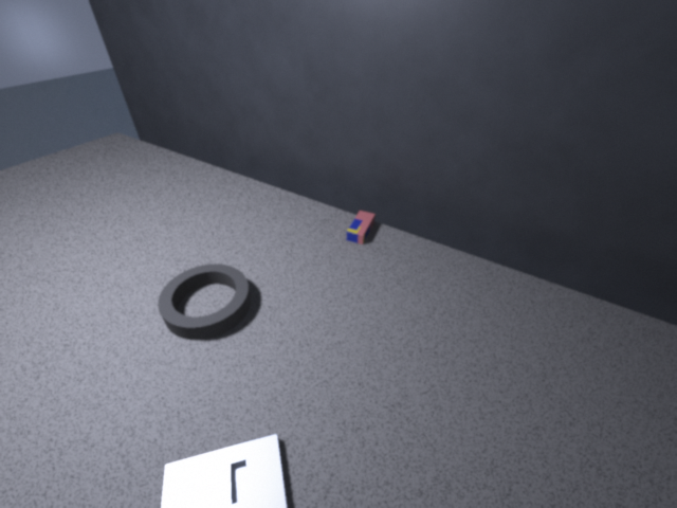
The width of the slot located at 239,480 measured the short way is 1.4 cm.
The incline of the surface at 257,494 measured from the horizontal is 0 deg.
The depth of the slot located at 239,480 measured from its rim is 0.8 cm.
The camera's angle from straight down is 50 deg.
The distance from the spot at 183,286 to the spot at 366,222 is 28.6 cm.
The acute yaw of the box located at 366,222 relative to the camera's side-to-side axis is 69 deg.
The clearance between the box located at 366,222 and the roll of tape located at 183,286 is 17.4 cm.
